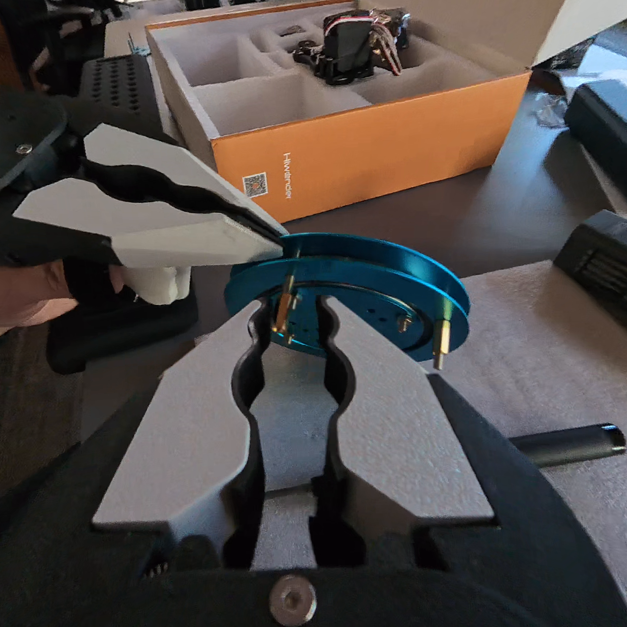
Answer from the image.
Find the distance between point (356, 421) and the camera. 3in.
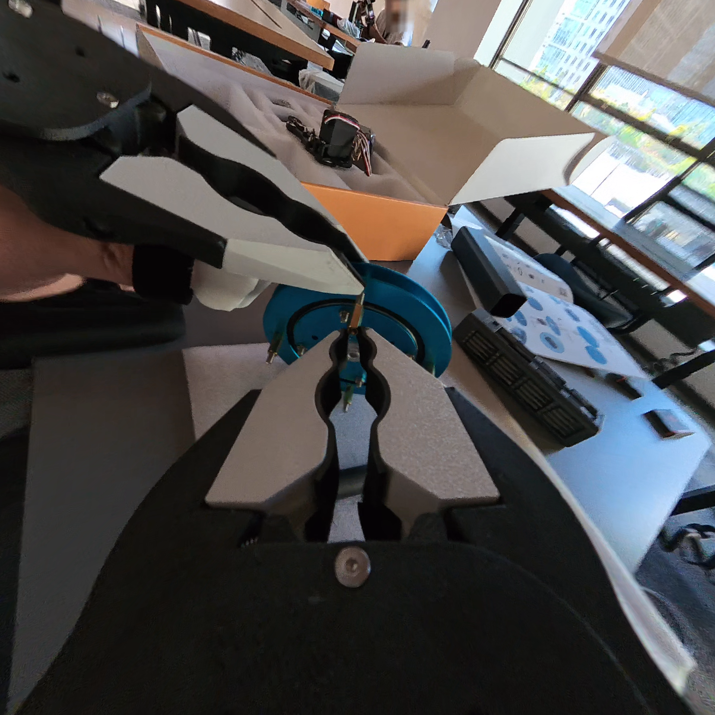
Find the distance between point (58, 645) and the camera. 5in.
